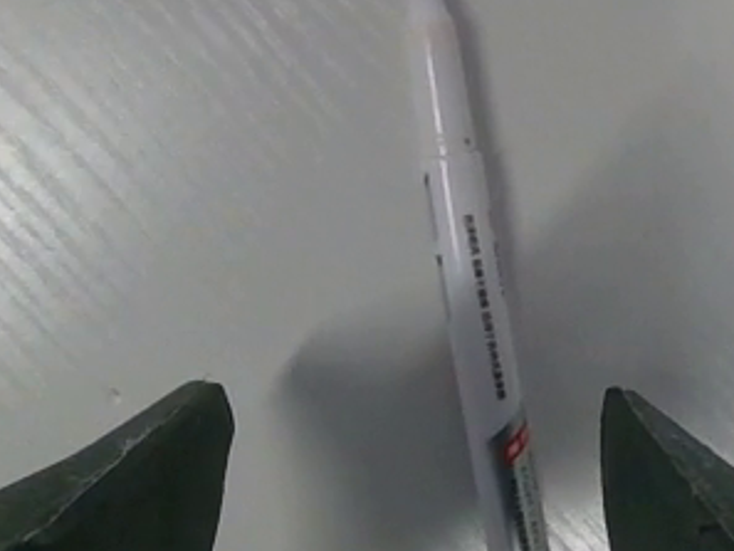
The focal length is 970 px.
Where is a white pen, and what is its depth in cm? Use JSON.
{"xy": [451, 161], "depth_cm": 15.7}
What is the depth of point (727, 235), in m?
0.160
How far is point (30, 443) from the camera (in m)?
0.169
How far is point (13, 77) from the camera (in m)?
0.159
